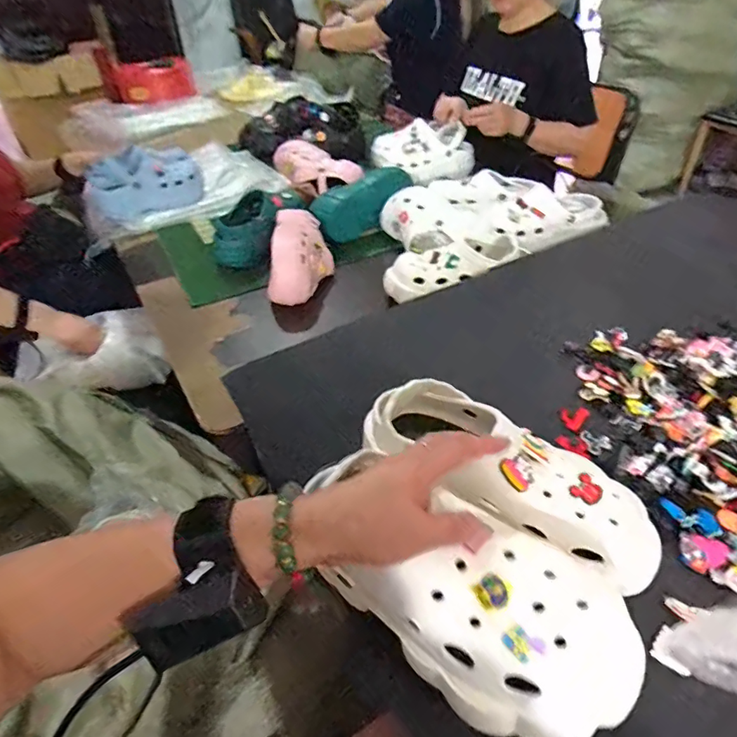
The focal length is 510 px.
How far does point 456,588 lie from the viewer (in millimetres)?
343

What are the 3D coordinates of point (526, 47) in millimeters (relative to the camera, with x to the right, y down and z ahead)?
(401, -815, 1291)

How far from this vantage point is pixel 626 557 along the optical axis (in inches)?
15.72

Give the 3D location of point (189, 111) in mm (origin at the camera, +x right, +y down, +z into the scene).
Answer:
(-570, -821, 1622)

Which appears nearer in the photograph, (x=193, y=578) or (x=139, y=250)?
(x=193, y=578)

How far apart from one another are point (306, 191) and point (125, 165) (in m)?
0.402

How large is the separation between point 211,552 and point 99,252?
1.052m

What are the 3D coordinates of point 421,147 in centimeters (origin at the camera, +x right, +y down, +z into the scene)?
(13.0, -54.4, 125.0)

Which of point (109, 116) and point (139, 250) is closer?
point (139, 250)

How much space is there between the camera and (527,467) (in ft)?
1.365

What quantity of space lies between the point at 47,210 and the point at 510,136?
129.5 centimetres

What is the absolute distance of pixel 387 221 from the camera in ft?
3.501

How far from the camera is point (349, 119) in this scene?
1.336 m

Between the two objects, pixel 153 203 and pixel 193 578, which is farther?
pixel 153 203

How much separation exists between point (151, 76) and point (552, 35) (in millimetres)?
1301

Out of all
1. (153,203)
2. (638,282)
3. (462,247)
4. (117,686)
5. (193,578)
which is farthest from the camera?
(153,203)

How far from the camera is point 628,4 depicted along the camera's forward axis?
2229 millimetres

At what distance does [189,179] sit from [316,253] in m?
0.480

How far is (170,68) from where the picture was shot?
1813 mm

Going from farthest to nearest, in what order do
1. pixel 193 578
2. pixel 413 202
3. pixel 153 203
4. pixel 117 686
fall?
pixel 153 203, pixel 413 202, pixel 117 686, pixel 193 578

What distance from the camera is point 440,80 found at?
1.886 m

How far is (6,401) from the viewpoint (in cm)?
80.0
